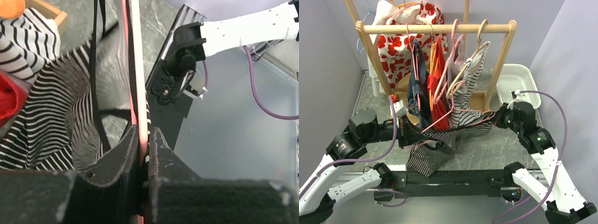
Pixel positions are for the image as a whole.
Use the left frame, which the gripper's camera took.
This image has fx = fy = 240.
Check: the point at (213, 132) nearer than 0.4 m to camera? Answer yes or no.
No

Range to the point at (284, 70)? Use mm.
874

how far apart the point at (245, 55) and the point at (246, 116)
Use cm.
24.9

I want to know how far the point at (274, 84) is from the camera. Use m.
0.821

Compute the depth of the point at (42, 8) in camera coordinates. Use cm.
51.6

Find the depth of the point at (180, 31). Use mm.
536

